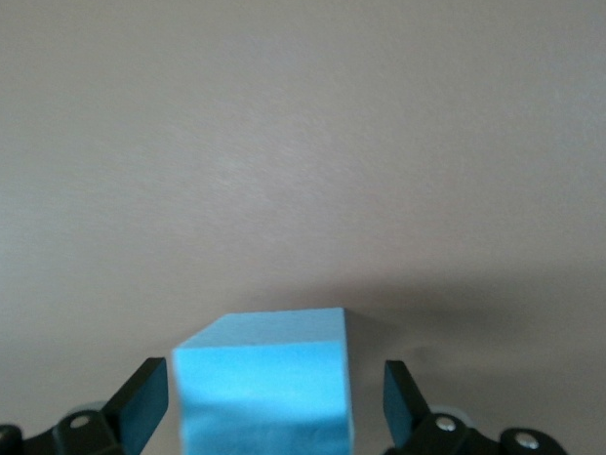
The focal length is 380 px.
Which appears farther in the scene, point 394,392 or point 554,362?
point 554,362

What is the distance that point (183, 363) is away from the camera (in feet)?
0.42

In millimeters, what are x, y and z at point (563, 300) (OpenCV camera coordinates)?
(120, 33, 171)

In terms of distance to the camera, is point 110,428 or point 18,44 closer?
point 110,428

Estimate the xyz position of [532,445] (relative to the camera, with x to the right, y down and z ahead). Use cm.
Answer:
(5.7, 5.4, 9.3)

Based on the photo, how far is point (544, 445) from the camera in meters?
0.09

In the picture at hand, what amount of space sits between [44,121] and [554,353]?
0.28 m

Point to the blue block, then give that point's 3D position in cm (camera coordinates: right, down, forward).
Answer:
(262, 386), at (-1.3, 5.2, 12.4)

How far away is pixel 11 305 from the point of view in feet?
0.66

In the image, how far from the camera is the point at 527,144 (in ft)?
0.57

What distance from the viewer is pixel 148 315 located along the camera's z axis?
0.19 metres

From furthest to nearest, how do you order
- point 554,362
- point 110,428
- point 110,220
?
point 110,220, point 554,362, point 110,428

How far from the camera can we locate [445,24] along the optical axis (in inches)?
7.07

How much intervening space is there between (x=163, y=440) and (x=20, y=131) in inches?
7.14

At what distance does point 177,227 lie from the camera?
19.1 centimetres

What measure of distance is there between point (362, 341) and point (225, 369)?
7.7 centimetres

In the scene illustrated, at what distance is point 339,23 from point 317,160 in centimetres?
6.8

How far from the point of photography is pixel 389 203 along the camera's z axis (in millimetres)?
181
